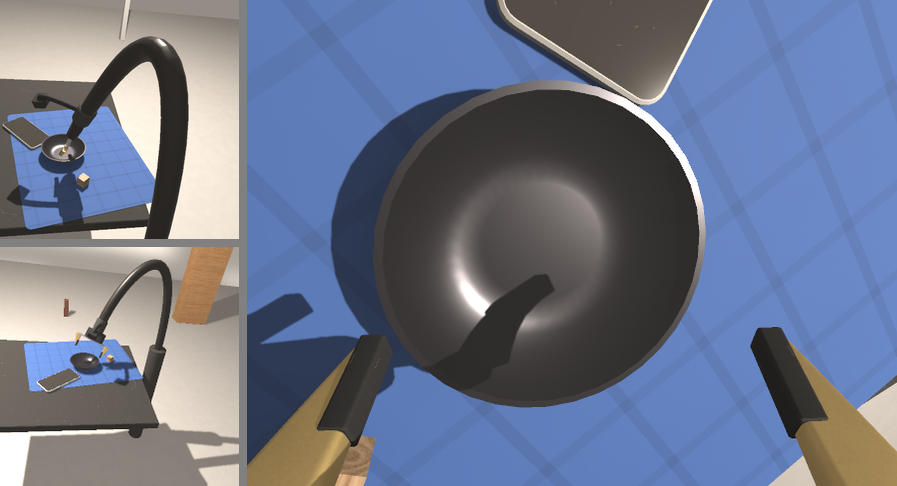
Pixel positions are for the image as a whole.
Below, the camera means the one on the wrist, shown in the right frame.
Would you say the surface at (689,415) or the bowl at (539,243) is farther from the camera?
the surface at (689,415)
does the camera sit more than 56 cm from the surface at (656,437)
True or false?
false
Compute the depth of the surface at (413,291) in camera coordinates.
about 15.8 cm
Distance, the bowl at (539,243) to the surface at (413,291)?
about 5.5 cm
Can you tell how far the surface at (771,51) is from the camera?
about 19.5 cm
